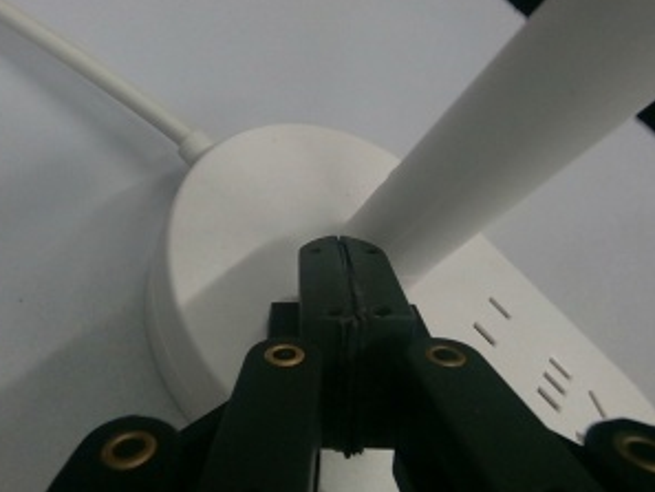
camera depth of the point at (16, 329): 4.2 in
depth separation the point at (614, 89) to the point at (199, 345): 1.0 in
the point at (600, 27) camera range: 2.6 in
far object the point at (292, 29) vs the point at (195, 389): the point at (292, 29)
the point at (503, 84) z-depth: 3.1 in
